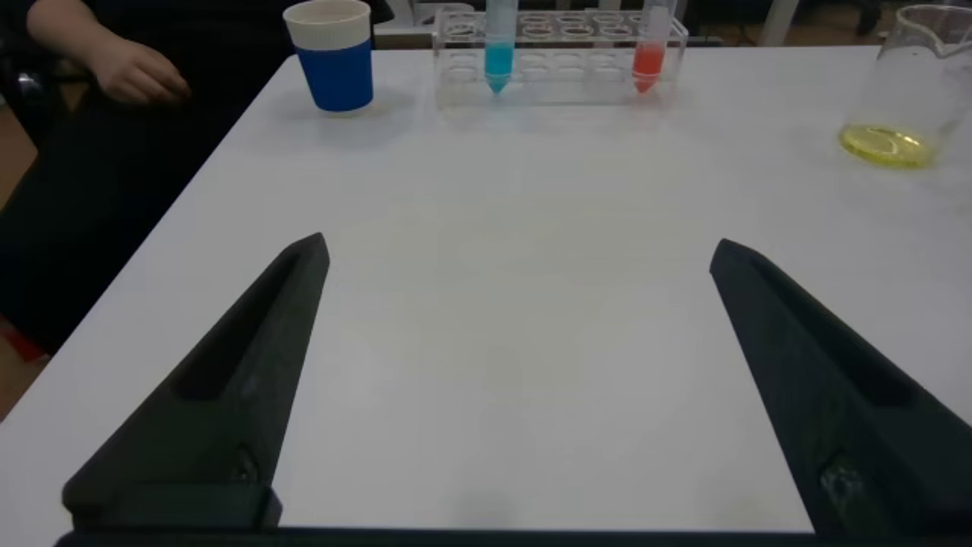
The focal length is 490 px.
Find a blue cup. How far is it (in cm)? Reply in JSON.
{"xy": [328, 63], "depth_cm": 44.2}
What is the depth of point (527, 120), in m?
0.479
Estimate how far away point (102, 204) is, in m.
0.625
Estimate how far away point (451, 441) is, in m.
0.243
